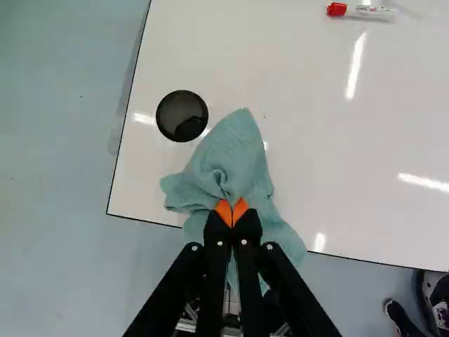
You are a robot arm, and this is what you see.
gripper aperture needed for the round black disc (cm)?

9.0 cm.

